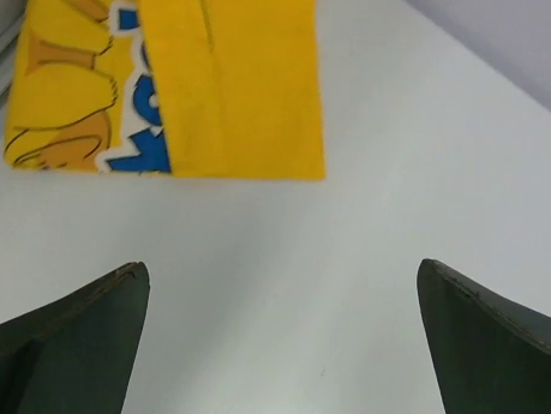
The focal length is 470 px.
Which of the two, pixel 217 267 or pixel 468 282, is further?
pixel 217 267

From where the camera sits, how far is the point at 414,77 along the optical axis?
55.4 cm

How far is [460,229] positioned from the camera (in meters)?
0.522

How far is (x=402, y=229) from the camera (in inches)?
19.66

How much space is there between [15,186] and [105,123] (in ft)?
0.303

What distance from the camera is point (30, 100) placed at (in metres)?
0.404

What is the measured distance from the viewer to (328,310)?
452 mm

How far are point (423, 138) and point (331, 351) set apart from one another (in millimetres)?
262

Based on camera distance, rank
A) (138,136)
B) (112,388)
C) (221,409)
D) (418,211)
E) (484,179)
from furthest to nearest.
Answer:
(484,179)
(418,211)
(138,136)
(221,409)
(112,388)

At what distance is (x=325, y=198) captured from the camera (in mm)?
480

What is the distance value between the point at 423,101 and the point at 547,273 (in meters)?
0.250

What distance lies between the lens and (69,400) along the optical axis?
95 millimetres

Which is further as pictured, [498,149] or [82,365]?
[498,149]

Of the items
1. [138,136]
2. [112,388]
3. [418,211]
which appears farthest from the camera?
[418,211]

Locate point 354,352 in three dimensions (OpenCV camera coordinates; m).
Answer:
(0.076, 0.140, 0.450)

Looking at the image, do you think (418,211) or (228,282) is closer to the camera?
(228,282)

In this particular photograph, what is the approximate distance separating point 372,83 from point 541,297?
314 millimetres

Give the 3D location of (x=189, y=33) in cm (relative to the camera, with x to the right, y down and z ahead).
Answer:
(-8.4, -16.9, 45.6)

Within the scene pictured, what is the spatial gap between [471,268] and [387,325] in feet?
0.411

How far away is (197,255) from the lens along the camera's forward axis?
42.7cm

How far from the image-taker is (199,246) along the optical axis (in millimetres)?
429

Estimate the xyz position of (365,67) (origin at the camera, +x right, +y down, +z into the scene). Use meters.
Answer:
(0.103, -0.159, 0.535)

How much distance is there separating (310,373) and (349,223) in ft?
0.500
